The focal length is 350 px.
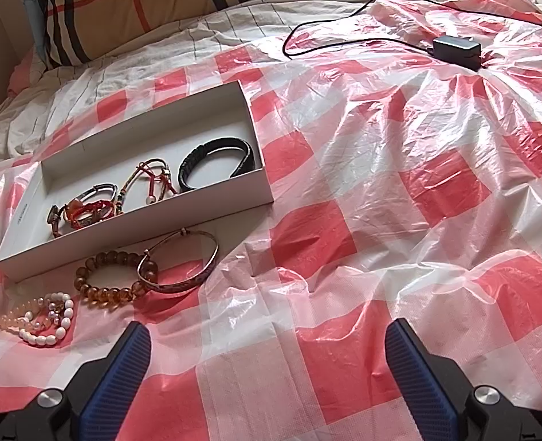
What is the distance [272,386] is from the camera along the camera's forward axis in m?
0.15

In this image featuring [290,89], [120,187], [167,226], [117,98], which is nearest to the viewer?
[167,226]

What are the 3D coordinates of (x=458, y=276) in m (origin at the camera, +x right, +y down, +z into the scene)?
(0.111, 0.032, 0.188)

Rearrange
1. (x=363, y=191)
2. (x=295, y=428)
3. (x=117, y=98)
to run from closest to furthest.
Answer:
(x=295, y=428) < (x=363, y=191) < (x=117, y=98)

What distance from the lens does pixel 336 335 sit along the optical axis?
16.5 centimetres

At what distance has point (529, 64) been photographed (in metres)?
0.34

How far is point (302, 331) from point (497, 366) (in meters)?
0.10

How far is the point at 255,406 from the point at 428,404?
9.7 centimetres

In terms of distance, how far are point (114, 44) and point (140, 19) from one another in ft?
0.34

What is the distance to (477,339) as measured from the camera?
0.15 metres

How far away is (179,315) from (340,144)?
0.606 feet

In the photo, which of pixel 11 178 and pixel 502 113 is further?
pixel 11 178

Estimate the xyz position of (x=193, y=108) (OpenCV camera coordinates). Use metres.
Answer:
(-0.091, -0.133, 0.397)

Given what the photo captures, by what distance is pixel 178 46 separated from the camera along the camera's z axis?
73.4cm

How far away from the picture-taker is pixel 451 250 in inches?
8.18

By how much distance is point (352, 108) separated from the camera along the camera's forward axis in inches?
12.29

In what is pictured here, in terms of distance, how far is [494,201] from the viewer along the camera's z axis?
0.21 metres

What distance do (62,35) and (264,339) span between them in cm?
106.5

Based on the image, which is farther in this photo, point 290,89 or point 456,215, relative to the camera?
point 290,89

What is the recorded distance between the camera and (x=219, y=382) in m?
0.16

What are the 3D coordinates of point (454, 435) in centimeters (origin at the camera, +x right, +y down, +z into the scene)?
(4.2, 4.8, 6.1)

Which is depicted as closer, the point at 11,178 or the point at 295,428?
the point at 295,428

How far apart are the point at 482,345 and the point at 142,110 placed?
1.728 feet
